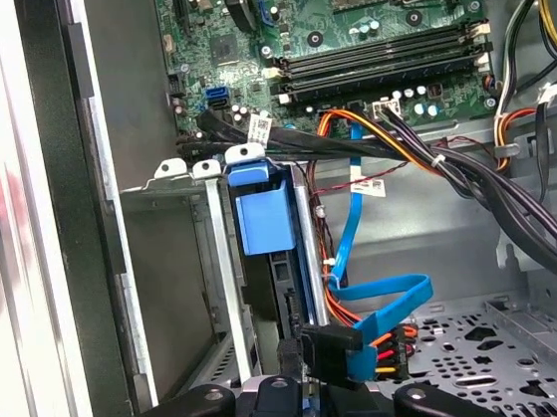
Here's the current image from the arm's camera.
How far does the spot at pixel x=124, y=254 lie from the point of view of this shot?
[A] 16.8 centimetres
[B] 8.8 centimetres
A
I'd like the distance from the camera to the spot at pixel x=333, y=215.
[A] 15.3 centimetres
[B] 32.4 centimetres
B
Depth ordering question: the spot at pixel x=10, y=201 in front of the spot at pixel x=413, y=57 relative to the camera?
[A] No
[B] Yes
A
